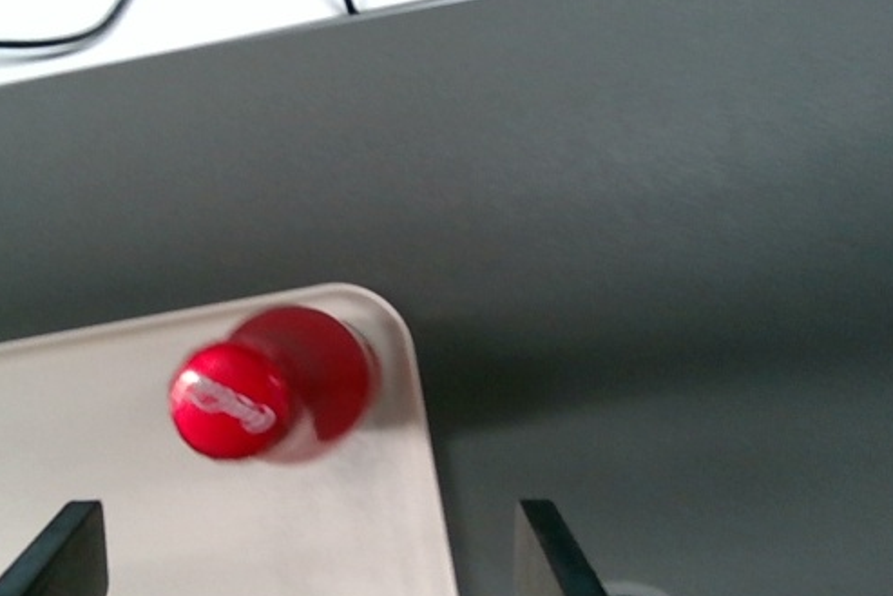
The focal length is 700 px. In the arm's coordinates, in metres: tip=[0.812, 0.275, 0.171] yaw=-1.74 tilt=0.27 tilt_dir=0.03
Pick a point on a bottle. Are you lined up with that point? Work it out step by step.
Bottle: pixel (276, 392)
Spot straight below the gripper: (349, 438)
Gap right in the image ≈ -0.007 m
Gap up in the image ≈ 0.027 m
Image right, in the arm's axes = (cos(yaw), sin(yaw)) = (cos(-1.74), sin(-1.74)) = (-0.168, -0.986)
Image up, in the arm's axes = (-sin(yaw), cos(yaw)) = (0.986, -0.168)
Move = gap right × image right + gap up × image up = -0.007 × (-0.168, -0.986) + 0.027 × (0.986, -0.168) = (0.028, 0.002) m
New position = tip + move = (0.812, 0.275) + (0.028, 0.002) = (0.840, 0.277) m
Distance to move = √(0.028² + 0.002²) = 0.028 m
Lined up (within 0.02 m)? 0.028 ≥ 0.02, so no
